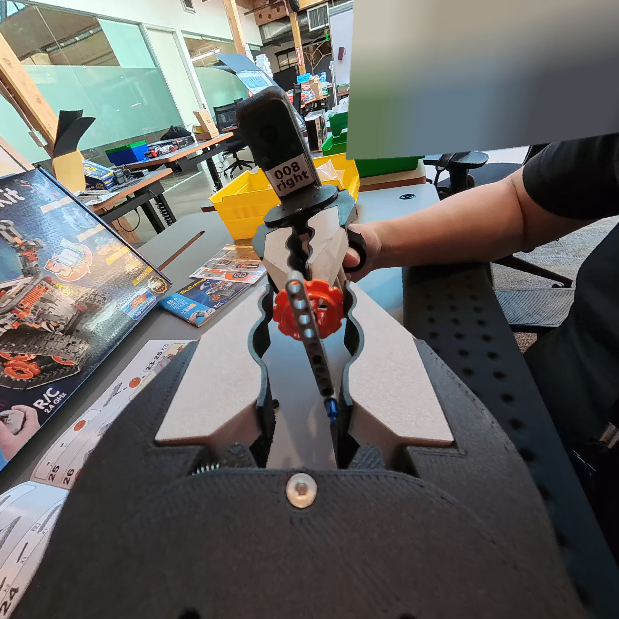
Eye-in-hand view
Prompt: Work out how far the point at (591, 318) is from the camera's viewpoint.
A: 206mm
B: 360mm
C: 118mm
D: 68mm
Response: A

Prompt: What's the distance from my viewpoint to the point at (419, 188)?
A: 629mm
B: 996mm
C: 398mm
Response: A

Prompt: How far into the scene is the point at (340, 254), counting from the camera?
A: 170mm
B: 298mm
C: 520mm
Response: A

Prompt: How far from the camera would you say the point at (197, 453) is?
A: 60mm
B: 34mm
C: 11mm
D: 20mm
Response: A

Prompt: I want the one farther from the camera, the point at (567, 296) or the point at (122, 50).
A: the point at (567, 296)
B: the point at (122, 50)
Response: B

